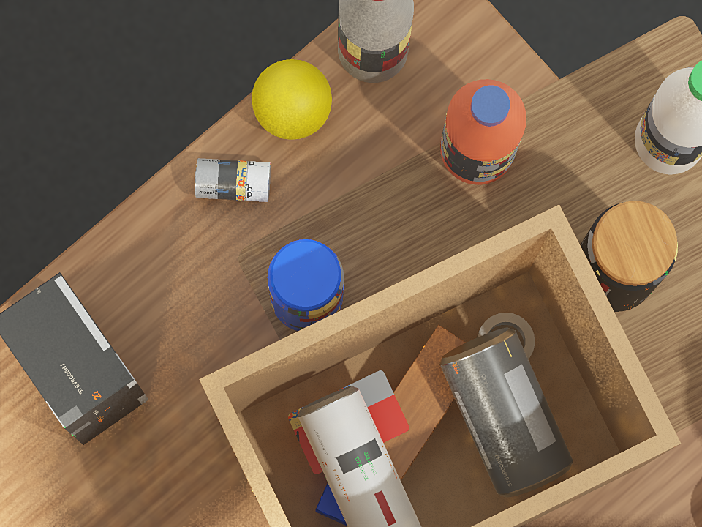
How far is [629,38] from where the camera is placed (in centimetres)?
312.6

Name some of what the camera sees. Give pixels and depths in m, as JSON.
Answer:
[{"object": "bottle", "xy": [482, 131], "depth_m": 1.989}, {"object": "battery", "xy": [232, 180], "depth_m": 2.096}]

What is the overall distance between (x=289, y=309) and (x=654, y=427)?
1.024 feet

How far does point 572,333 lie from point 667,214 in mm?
155

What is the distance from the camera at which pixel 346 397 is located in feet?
6.534

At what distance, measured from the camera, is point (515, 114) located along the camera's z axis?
2.000 metres

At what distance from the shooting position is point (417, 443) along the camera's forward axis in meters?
2.041

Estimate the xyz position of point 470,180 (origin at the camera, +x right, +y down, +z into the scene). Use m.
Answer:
(0.100, -0.069, 2.114)

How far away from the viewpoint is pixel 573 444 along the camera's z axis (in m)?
2.095

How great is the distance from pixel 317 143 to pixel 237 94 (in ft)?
3.242

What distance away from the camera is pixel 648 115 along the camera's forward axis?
204.7cm

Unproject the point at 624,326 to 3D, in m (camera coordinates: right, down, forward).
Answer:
(0.228, 0.053, 2.113)

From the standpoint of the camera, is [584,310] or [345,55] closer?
[584,310]

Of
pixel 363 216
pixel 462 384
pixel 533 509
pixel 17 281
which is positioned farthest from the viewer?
pixel 17 281

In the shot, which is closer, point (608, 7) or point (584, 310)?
point (584, 310)

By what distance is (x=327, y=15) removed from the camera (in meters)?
3.127

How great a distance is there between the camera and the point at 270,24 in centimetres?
312.5

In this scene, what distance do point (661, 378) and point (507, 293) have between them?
0.146 metres
